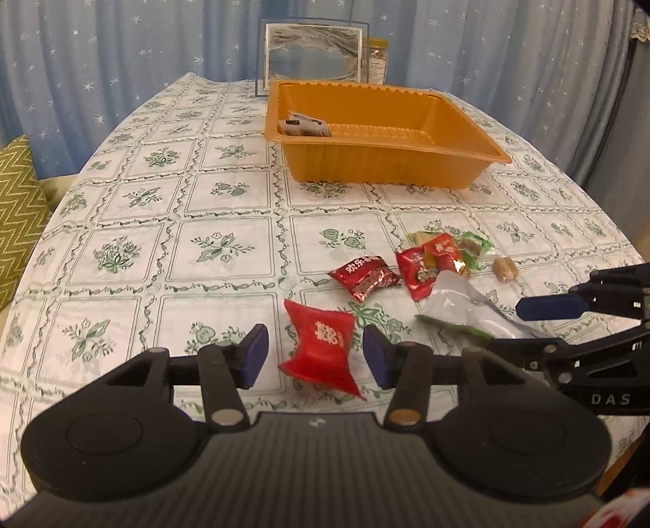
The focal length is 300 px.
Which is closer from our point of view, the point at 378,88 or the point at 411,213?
the point at 411,213

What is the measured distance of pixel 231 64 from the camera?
2.135 feet

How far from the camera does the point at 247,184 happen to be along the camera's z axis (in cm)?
30.4

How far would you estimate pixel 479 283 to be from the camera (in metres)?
0.227

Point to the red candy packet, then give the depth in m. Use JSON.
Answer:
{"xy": [323, 349], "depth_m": 0.142}

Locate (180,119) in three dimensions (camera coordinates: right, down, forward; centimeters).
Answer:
(-22.3, -22.6, 42.4)

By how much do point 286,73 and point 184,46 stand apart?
1.156 feet

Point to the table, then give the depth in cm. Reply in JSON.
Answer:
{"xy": [163, 228], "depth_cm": 24.7}

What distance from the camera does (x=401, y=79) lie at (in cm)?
75.6

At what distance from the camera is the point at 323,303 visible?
206 mm

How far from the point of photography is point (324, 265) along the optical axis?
0.231 metres

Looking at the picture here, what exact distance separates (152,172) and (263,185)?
0.476 ft

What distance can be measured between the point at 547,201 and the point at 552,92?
1001 mm

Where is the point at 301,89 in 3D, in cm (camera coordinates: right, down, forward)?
(-2.2, -24.1, 38.7)

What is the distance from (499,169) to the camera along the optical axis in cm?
38.9

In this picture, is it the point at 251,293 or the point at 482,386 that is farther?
the point at 251,293

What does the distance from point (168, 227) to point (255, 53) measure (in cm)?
64.1

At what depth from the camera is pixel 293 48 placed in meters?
0.475

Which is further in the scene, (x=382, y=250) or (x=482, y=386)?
(x=382, y=250)
